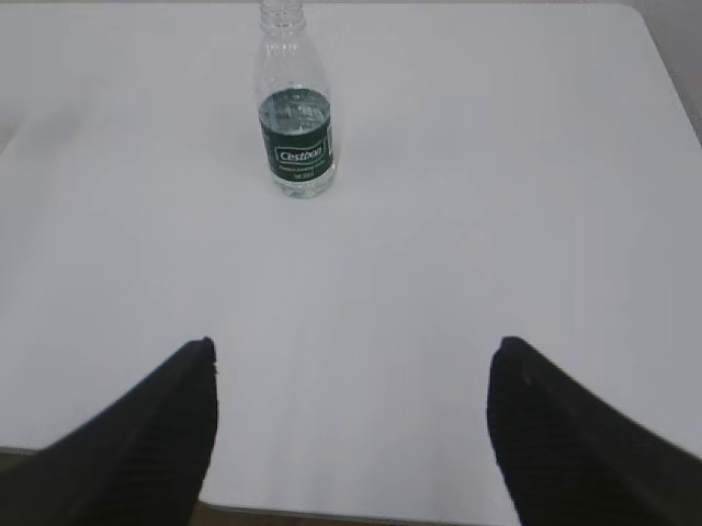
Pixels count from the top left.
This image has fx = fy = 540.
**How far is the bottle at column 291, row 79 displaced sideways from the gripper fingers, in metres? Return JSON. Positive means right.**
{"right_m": -0.036}

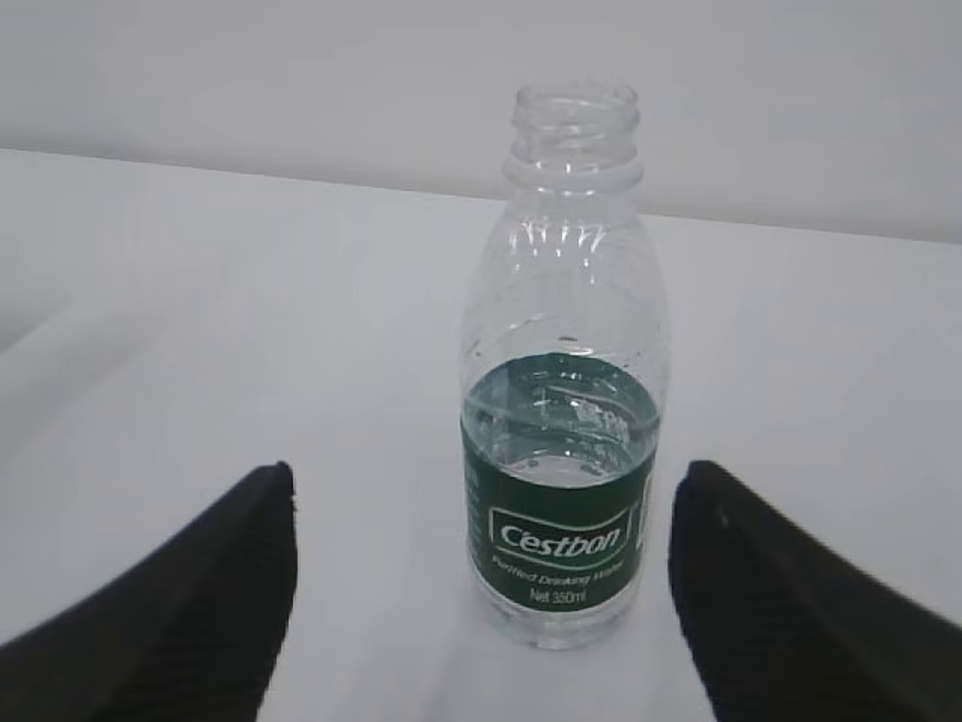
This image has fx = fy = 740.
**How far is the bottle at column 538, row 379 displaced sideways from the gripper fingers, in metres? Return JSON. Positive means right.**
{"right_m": 0.017}

